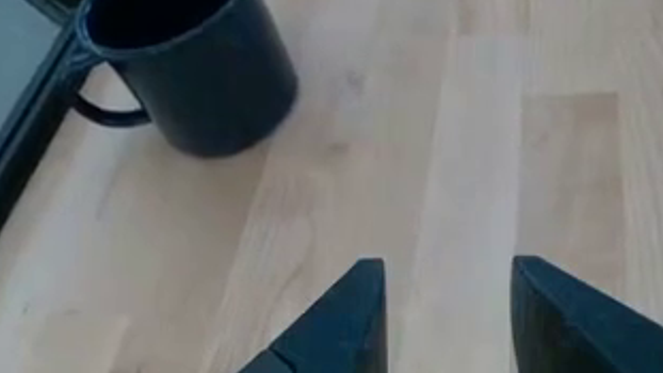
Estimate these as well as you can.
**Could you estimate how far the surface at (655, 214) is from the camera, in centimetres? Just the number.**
29.9

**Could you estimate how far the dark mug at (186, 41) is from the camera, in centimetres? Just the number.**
33.5

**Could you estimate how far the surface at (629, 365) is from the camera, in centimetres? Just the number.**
6.8

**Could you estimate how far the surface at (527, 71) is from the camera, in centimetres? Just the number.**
37.1

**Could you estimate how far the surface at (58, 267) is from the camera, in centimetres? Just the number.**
38.9

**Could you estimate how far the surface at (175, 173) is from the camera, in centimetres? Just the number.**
40.5

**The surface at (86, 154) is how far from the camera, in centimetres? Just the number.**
43.9

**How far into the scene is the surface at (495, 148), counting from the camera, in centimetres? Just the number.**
34.8

